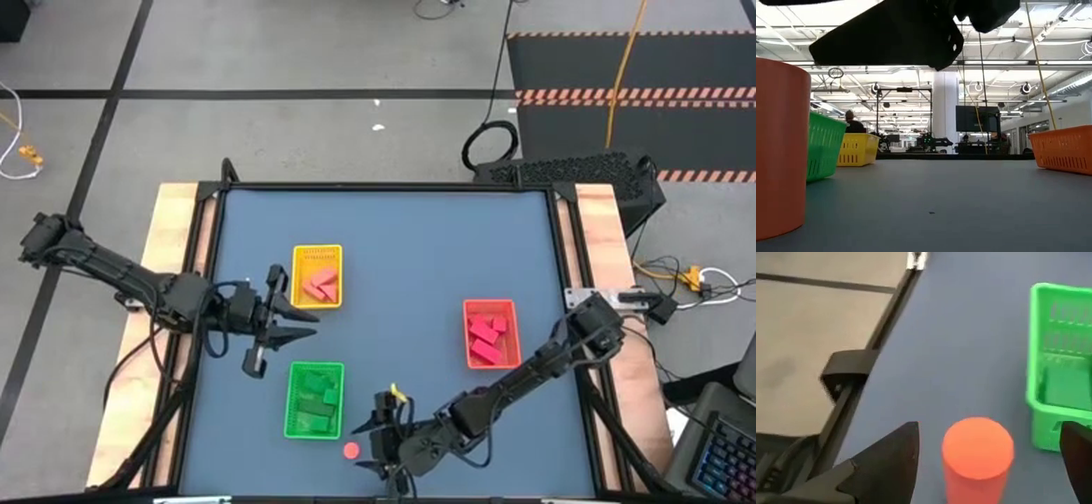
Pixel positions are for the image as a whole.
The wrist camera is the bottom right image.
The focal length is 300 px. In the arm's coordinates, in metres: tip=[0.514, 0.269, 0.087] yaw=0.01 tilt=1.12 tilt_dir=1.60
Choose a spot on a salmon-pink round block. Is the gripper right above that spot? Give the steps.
Salmon-pink round block: at (976, 466)
Spot straight below the gripper: (987, 457)
Error right in the picture ≈ -0.004 m
Error up in the picture ≈ -0.004 m
Picture right, in the arm's axes = (cos(yaw), sin(yaw)) = (cos(0.01), sin(0.01)) = (1.000, 0.010)
Picture up, in the arm's axes = (-sin(yaw), cos(yaw)) = (-0.010, 1.000)
Move = error right × picture right + error up × picture up = -0.004 × (1.000, 0.010) + (-0.004) × (-0.010, 1.000) = (-0.004, -0.004) m
Target = tip + move = (0.514, 0.269) + (-0.004, -0.004) = (0.510, 0.265) m
Distance to move = √((-0.004)² + (-0.004)²) = 0.006 m
Lined up (within 0.02 m)? 0.006 < 0.02, so yes
